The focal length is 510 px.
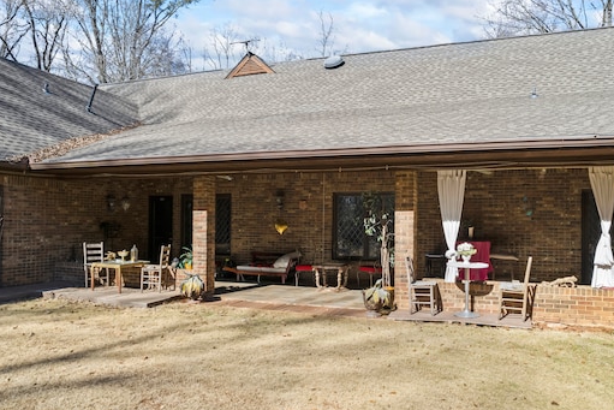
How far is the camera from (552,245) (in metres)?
10.1

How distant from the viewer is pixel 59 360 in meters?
5.57

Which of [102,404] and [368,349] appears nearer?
[102,404]

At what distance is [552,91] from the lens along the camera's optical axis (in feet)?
33.1

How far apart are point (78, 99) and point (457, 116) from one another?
1061 centimetres

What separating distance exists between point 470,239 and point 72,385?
8.17 m

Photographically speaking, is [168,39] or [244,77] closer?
[244,77]

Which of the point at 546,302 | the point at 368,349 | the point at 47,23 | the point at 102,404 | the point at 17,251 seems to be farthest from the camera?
the point at 47,23

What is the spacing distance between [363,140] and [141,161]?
3858mm

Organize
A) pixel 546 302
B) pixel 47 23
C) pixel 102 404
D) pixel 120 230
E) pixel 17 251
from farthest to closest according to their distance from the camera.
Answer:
pixel 47 23, pixel 120 230, pixel 17 251, pixel 546 302, pixel 102 404

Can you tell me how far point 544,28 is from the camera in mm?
22593

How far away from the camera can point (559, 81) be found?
10390 mm

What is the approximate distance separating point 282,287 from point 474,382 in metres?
6.34

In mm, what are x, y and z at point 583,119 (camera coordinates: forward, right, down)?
(7317, 3994, -1231)

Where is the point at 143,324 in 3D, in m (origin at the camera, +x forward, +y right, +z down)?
(7.45, -2.39, 1.74)

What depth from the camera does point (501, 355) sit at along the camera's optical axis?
5.82m

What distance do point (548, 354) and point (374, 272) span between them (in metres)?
5.14

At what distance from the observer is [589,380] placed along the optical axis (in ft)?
16.2

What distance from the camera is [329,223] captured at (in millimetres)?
11916

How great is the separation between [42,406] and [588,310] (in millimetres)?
6807

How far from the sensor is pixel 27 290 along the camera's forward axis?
379 inches

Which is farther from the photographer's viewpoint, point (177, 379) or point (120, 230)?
point (120, 230)

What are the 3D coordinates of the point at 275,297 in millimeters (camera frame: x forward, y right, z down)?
(9495, -582, 1734)
